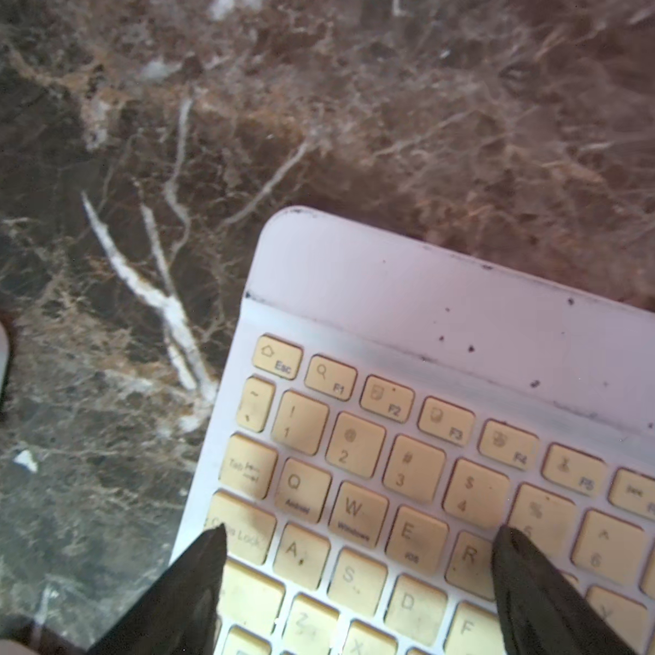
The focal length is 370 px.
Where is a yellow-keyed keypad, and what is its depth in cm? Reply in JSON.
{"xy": [479, 487], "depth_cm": 9.3}
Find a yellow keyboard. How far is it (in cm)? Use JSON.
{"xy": [374, 478], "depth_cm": 9.7}
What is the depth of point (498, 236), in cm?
10.2
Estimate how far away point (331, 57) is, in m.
0.109
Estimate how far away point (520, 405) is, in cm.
9.2
